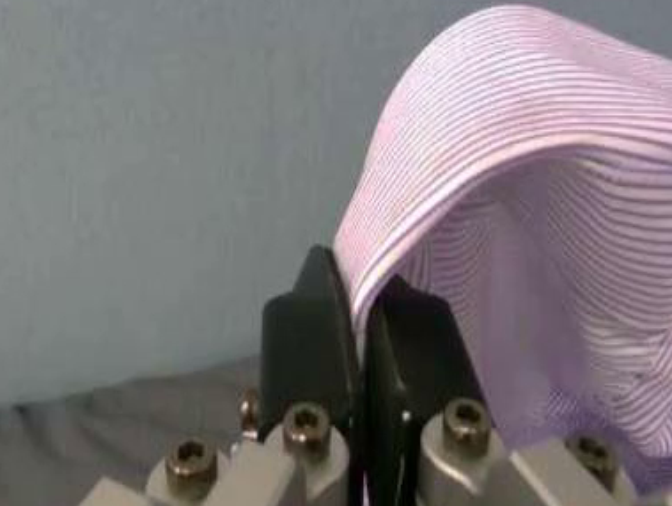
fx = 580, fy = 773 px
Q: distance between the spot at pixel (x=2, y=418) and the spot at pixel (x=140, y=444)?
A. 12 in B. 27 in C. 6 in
C
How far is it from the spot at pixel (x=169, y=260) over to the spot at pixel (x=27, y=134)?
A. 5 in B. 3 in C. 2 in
A
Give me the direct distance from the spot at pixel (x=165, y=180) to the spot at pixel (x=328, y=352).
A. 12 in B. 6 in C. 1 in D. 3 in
A
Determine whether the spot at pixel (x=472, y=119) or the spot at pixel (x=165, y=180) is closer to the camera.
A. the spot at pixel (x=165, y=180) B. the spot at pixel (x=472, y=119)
B
